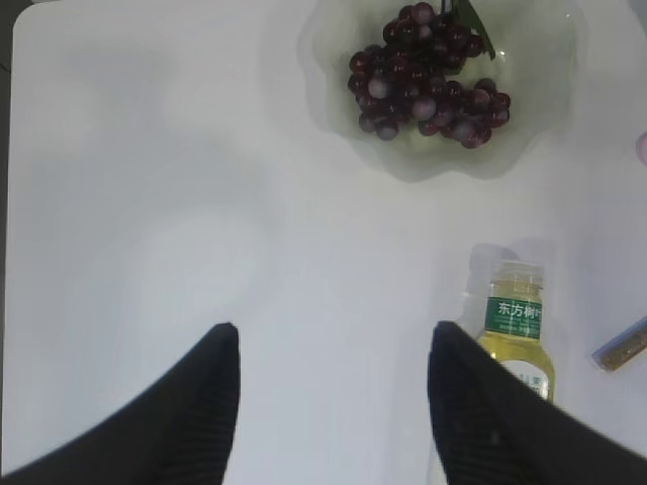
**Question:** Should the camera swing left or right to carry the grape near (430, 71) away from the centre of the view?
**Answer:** Left

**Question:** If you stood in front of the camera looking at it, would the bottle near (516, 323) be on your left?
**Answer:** Yes

